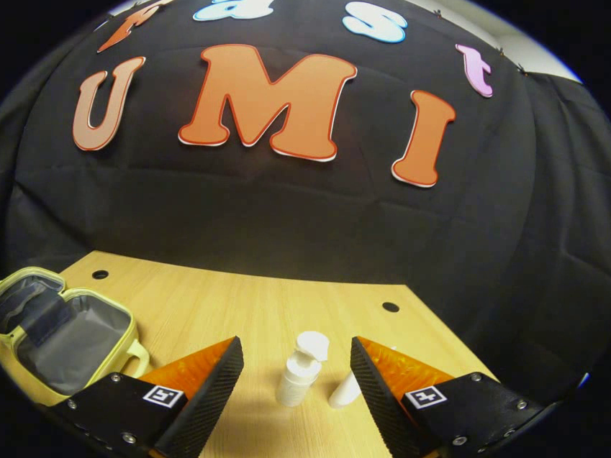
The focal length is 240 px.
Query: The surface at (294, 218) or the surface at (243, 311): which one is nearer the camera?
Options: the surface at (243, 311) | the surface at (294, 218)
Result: the surface at (243, 311)
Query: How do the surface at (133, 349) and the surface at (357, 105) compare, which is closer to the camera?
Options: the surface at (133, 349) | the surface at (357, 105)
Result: the surface at (133, 349)
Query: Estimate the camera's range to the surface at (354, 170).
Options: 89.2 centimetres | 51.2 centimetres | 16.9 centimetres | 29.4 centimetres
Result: 51.2 centimetres
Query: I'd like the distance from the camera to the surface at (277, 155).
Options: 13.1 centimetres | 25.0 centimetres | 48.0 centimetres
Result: 48.0 centimetres
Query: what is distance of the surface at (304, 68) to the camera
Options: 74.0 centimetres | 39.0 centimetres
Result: 39.0 centimetres
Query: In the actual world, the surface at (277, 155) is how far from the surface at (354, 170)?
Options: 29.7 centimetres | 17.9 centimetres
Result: 17.9 centimetres
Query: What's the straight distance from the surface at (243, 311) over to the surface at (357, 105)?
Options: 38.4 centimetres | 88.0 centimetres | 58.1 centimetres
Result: 58.1 centimetres
